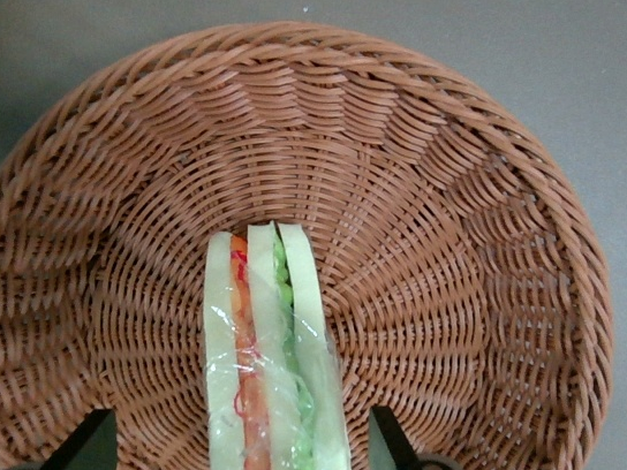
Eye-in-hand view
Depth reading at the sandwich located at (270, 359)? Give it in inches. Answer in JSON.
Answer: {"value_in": 7.4}
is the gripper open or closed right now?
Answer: it's open
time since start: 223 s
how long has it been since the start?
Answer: it's been 223 seconds since the start.
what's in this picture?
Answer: a plastic-wrapped sandwich sits in a round brown wicker basket on a grey surface, with two dark gripper fingers at the bottom edge.
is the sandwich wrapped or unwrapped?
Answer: wrapped in clear plastic
